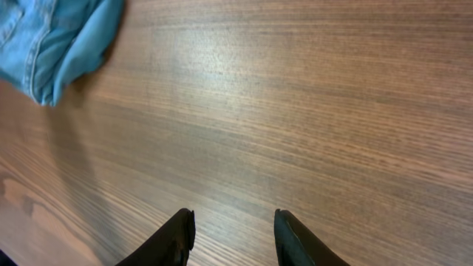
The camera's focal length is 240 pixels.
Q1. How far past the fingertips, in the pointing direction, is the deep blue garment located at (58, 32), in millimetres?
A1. 265

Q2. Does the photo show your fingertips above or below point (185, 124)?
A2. Below

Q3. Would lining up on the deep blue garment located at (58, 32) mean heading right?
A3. No

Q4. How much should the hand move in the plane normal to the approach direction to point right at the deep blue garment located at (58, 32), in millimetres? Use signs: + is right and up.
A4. (-234, 61)

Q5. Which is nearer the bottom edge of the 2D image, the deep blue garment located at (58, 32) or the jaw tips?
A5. The jaw tips

